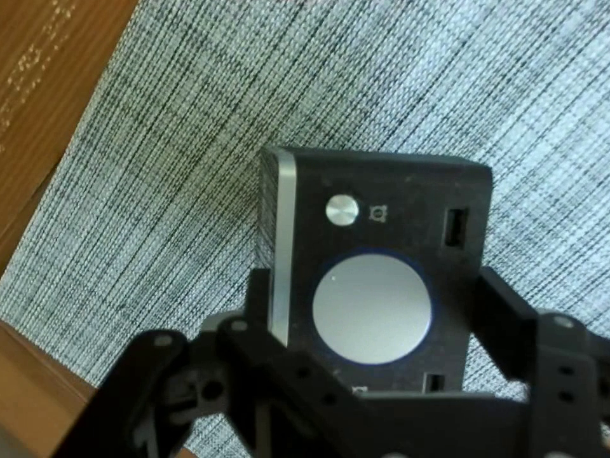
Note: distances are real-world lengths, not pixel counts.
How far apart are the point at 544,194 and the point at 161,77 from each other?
0.625 ft

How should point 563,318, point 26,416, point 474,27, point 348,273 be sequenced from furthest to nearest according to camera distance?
point 26,416, point 474,27, point 348,273, point 563,318

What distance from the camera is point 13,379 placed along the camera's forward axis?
323 millimetres

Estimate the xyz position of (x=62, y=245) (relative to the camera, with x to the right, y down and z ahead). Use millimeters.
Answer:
(-143, 10, 269)

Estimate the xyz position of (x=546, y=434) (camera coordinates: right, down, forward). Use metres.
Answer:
(0.039, 0.033, 0.077)

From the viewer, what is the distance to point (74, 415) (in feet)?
1.071

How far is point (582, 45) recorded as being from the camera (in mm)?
199

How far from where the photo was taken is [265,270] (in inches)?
6.10

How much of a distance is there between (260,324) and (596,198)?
0.591 feet

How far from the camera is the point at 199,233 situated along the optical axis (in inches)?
9.97

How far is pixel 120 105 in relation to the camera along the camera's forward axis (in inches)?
9.17

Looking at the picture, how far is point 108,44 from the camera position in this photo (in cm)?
22.3

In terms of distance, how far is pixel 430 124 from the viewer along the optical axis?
21.7 cm

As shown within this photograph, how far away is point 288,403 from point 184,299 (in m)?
0.195

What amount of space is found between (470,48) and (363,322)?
130 millimetres

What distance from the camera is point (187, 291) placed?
268 millimetres

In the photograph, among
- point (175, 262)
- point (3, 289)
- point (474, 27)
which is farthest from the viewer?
point (3, 289)

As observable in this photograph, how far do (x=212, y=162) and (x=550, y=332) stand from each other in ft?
0.561

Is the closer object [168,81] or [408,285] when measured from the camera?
[408,285]

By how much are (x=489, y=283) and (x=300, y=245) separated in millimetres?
61

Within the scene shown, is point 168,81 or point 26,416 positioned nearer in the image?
point 168,81

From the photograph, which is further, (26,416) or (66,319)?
(26,416)

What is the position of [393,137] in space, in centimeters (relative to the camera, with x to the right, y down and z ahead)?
(4.1, -4.3, 22.1)
